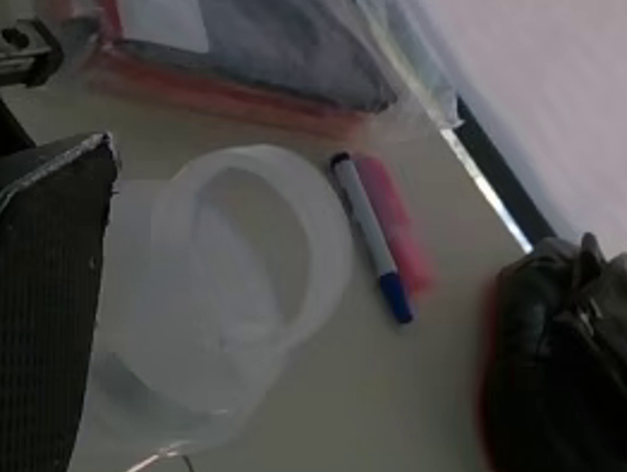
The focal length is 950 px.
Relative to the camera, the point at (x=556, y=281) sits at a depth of 61 centimetres.
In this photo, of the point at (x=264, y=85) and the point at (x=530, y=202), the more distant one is the point at (x=530, y=202).
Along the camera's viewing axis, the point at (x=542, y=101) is 91 centimetres out.
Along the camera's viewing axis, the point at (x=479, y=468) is 55 centimetres out.
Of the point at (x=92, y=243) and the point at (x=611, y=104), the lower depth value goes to the point at (x=92, y=243).
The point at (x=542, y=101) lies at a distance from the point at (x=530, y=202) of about 10 centimetres.
